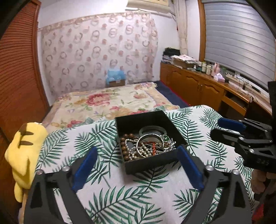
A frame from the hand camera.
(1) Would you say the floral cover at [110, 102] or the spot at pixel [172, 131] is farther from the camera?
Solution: the floral cover at [110, 102]
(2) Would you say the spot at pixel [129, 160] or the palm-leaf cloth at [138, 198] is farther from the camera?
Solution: the spot at pixel [129, 160]
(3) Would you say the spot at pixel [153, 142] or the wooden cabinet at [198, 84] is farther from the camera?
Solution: the wooden cabinet at [198, 84]
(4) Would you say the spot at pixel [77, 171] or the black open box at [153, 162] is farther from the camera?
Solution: the black open box at [153, 162]
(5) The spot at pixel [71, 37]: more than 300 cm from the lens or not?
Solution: nope
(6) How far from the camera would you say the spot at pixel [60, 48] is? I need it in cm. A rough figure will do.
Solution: about 121 cm
